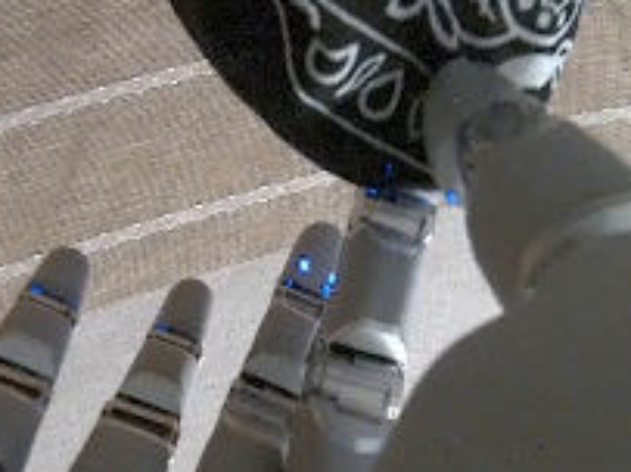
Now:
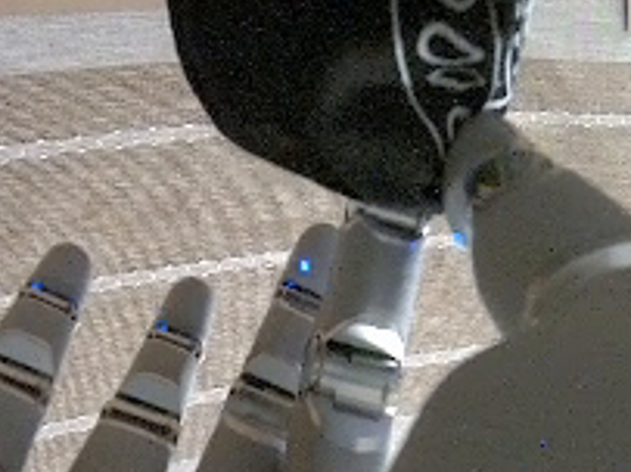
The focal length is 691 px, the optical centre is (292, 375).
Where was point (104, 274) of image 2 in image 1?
[175, 64]
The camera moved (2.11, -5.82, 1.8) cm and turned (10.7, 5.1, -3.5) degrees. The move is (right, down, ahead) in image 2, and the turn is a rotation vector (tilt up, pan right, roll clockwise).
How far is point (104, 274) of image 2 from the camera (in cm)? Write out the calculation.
Match in image 1: (175, 64)
Lens distortion: small, but non-square pixels can throw off triangulation
Depth ≈ 58.8 cm
